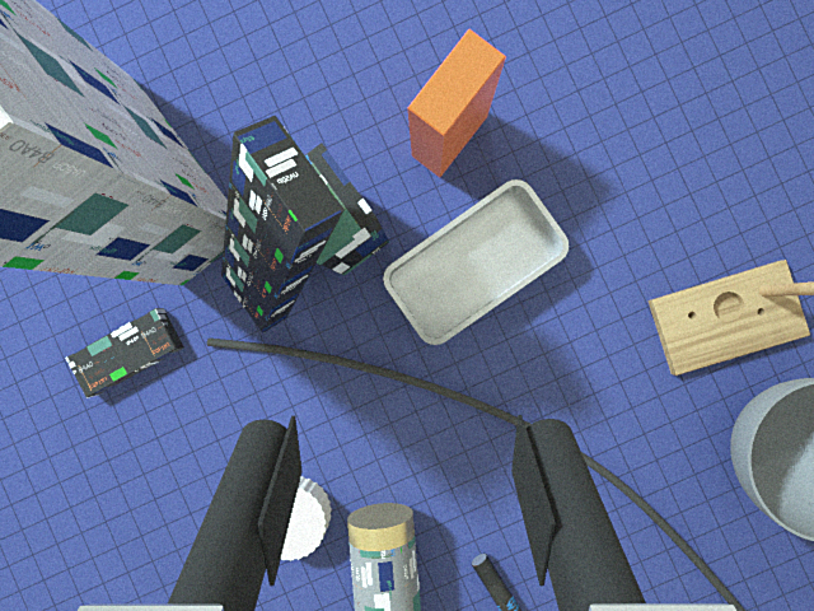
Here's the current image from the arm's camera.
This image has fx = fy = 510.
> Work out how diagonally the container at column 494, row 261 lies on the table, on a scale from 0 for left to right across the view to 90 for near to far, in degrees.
35 degrees
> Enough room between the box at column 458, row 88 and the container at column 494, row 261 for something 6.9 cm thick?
No
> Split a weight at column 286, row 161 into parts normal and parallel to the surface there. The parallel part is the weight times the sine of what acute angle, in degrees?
28 degrees
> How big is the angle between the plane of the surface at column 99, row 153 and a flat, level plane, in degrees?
90 degrees
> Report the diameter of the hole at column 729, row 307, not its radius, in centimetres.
2.3 cm
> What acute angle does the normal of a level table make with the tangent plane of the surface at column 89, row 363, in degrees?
90 degrees
